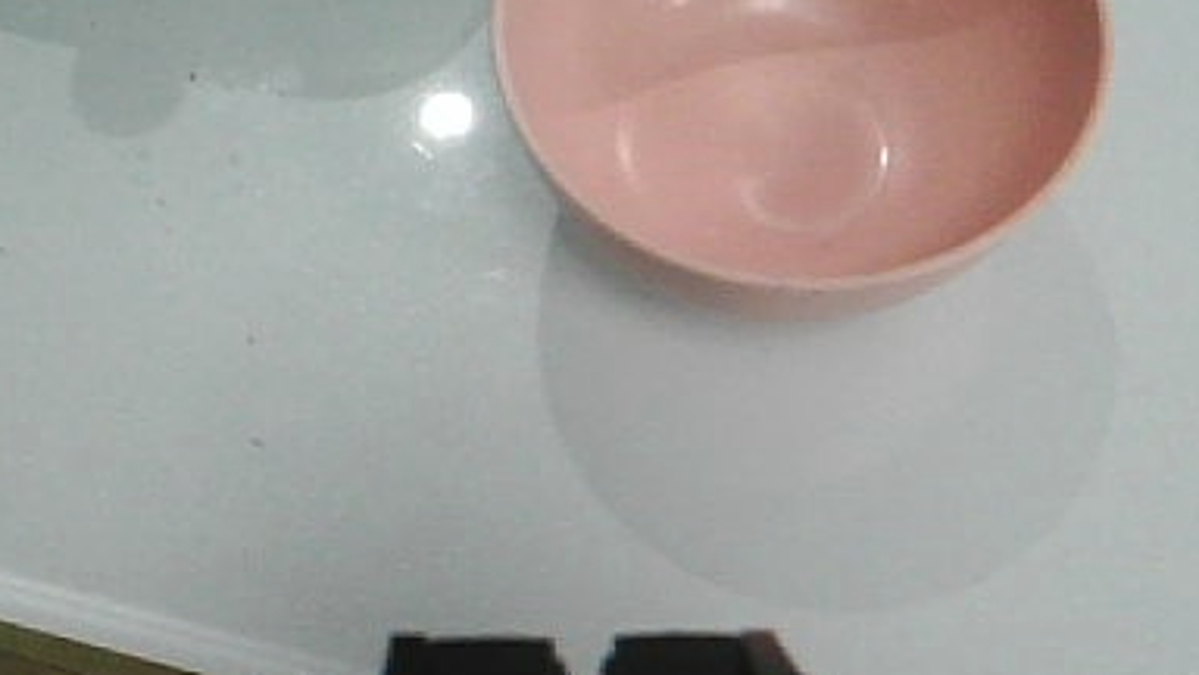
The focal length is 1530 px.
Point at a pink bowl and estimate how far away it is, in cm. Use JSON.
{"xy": [804, 26], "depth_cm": 38.8}
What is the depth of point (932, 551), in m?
0.342
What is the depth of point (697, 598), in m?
0.339
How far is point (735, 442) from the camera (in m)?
0.355
